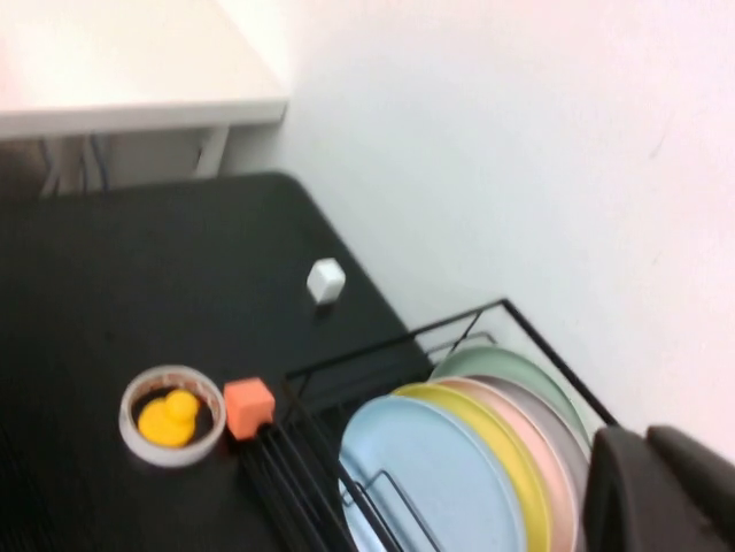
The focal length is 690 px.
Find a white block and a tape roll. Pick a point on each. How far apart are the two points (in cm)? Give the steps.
White block: at (325, 282), depth ≈ 80.5 cm
Tape roll: at (162, 376), depth ≈ 66.5 cm
Difference in the image plane ≈ 17.3 cm
Depth difference = 80.5 - 66.5 = 14.0 cm
Total distance = √(difference in the image plane² + depth difference²) = √(17.3² + 14.0²) = 22.3 cm
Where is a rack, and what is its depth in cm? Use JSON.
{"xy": [294, 470], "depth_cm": 65.3}
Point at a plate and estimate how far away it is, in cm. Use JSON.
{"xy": [455, 483], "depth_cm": 54.3}
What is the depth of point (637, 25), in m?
0.600
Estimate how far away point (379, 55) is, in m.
0.829
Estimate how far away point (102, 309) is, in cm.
69.7
